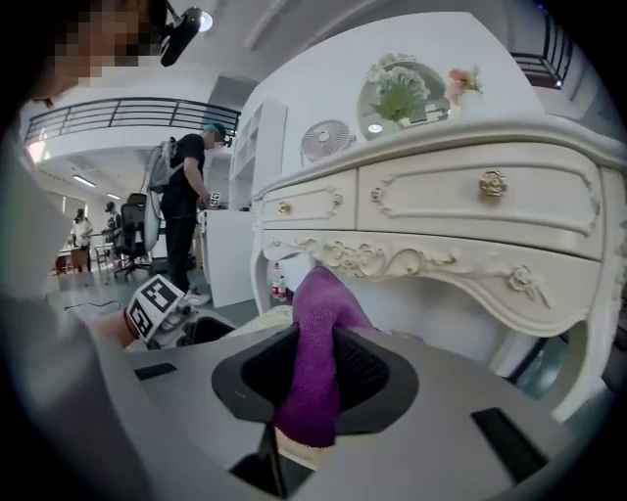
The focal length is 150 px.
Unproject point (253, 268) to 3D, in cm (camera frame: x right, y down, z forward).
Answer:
(-26.9, 7.4, 60.3)

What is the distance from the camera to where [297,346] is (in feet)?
0.30

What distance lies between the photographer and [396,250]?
0.20m

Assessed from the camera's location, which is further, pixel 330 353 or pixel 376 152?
pixel 376 152

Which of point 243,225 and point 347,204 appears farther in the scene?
point 243,225

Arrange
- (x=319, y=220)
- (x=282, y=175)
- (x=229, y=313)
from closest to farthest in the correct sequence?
(x=319, y=220)
(x=282, y=175)
(x=229, y=313)

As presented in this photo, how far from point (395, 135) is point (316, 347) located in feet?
0.90

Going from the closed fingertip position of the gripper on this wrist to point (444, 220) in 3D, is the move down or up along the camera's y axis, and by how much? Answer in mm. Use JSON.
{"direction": "up", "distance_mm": 92}

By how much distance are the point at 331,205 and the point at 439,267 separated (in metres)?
0.22

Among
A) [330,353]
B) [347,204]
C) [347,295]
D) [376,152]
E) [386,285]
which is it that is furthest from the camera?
[386,285]

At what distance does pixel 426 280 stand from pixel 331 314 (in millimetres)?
597

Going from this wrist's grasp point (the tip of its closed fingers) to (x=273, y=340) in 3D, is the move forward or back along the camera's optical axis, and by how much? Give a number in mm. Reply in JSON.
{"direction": "back", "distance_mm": 32}

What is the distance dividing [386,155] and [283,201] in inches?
10.63

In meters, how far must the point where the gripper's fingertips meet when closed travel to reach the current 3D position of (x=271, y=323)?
0.20

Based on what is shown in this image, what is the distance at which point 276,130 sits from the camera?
1121 millimetres

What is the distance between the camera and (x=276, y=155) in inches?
46.21

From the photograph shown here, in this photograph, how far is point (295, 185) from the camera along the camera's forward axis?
0.37 meters

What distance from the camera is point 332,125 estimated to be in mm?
346

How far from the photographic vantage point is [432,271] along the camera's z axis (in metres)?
0.17

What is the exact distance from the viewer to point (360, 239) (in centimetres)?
25.3

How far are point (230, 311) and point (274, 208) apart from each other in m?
1.00

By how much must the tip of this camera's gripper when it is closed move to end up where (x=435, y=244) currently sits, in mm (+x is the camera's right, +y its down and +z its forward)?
(163, -62, 55)

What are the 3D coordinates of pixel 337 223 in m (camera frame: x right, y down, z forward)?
(0.043, -0.056, 0.292)

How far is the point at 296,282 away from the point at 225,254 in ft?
1.96

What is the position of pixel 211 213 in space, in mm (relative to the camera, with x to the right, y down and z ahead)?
(-766, -275, 931)

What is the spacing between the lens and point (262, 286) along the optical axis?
62.1 centimetres

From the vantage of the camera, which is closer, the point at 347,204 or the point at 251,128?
the point at 347,204
